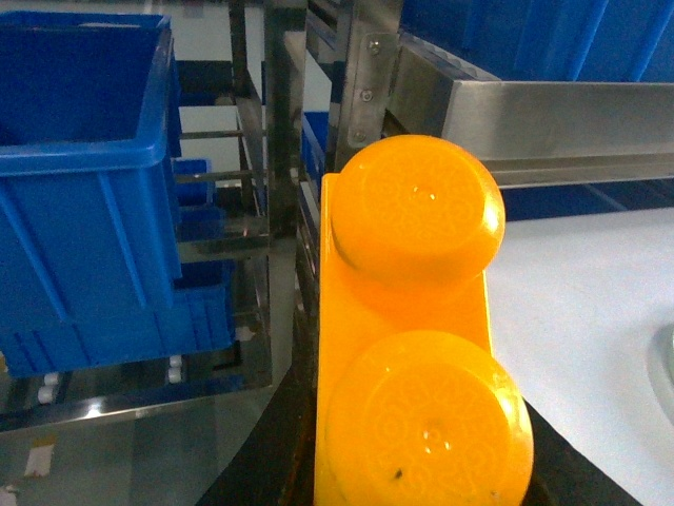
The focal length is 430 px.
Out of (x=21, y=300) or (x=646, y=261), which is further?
(x=646, y=261)

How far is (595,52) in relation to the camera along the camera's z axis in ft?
1.192

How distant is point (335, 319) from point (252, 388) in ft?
2.687

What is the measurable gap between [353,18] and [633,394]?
424mm

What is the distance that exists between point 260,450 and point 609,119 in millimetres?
461

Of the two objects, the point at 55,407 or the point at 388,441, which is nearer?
the point at 388,441

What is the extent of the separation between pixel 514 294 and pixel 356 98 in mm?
266

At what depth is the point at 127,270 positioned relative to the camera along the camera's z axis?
14.18 inches

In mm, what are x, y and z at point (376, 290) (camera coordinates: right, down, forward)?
(5, 5, 70)

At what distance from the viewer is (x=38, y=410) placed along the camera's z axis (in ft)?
2.461

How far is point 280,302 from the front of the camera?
64.0 centimetres

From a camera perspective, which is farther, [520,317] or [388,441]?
[520,317]

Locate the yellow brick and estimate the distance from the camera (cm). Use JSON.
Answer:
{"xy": [412, 336], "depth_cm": 6.4}

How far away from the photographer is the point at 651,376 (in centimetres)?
37.7

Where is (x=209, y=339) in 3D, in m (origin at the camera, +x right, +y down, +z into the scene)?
(-0.274, 0.159, 0.859)

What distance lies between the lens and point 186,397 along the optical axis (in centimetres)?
80.2

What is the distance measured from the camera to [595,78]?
379 millimetres

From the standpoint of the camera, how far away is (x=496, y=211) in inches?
2.52
